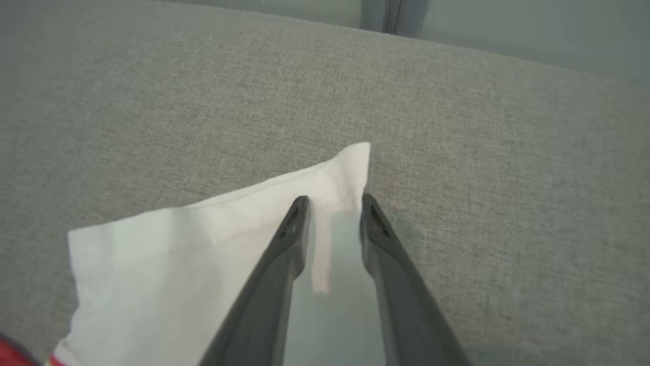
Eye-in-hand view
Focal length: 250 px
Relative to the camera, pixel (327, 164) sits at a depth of 12 cm.
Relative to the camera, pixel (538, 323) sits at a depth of 9 cm.
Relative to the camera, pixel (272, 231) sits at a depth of 10 cm.
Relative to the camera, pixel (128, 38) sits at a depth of 15 cm.
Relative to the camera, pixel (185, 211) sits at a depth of 11 cm.
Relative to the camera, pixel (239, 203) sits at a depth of 11 cm.
